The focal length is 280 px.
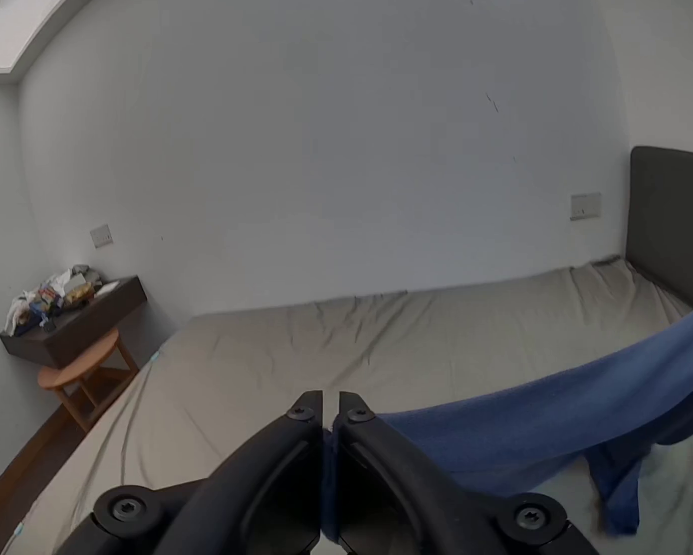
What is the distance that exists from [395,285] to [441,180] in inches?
16.25

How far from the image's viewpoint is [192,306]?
1.19 metres

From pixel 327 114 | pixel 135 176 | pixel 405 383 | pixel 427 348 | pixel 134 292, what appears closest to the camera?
pixel 405 383

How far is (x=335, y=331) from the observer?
0.91m

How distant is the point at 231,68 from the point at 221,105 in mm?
144

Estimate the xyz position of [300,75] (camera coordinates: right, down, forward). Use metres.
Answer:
(-0.145, -0.669, 0.782)

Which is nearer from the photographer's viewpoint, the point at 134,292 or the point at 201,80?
the point at 201,80

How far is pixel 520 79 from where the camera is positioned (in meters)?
0.71

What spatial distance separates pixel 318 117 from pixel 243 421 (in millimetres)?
922

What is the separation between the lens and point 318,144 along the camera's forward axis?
2.876ft

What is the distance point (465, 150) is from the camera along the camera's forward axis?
83.9cm

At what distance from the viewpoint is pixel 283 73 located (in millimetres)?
782

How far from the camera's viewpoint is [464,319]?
32.84 inches

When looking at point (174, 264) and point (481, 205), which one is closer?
point (481, 205)

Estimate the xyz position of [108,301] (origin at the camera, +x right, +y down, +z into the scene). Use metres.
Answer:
(-1.056, 0.118, 0.977)

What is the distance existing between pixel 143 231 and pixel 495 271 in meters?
1.49

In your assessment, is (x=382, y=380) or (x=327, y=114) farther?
(x=327, y=114)

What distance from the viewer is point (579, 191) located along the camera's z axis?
2.732 ft

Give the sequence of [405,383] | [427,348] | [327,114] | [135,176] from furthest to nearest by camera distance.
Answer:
1. [135,176]
2. [327,114]
3. [427,348]
4. [405,383]

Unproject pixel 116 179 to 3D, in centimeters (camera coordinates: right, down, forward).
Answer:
(-104.5, -44.1, 96.8)

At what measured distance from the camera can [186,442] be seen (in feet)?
1.78

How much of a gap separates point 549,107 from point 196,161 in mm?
1325

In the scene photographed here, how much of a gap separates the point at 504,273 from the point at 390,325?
511 millimetres
